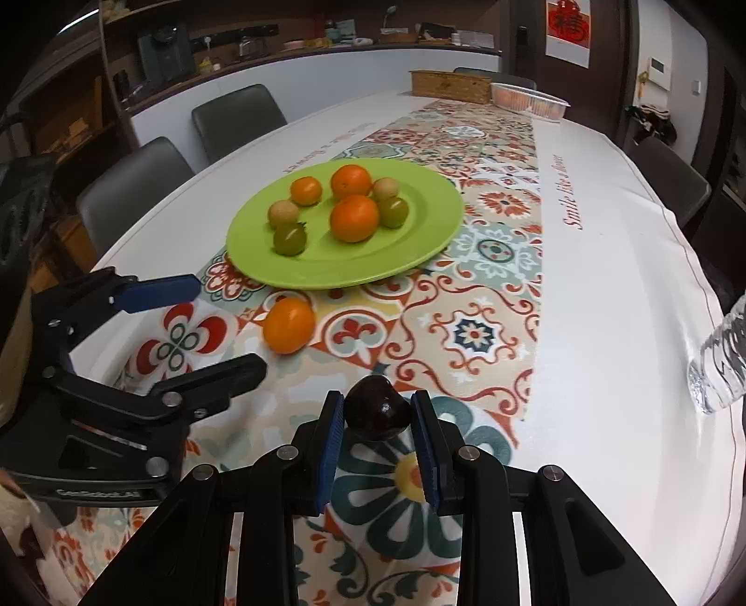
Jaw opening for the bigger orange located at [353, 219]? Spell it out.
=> Thirty-nine millimetres.
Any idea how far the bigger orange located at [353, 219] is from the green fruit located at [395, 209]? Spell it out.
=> Thirty-eight millimetres.
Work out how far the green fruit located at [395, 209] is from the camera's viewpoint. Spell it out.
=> Two hundred twenty-two millimetres.
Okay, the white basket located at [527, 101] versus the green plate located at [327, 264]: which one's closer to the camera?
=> The green plate.
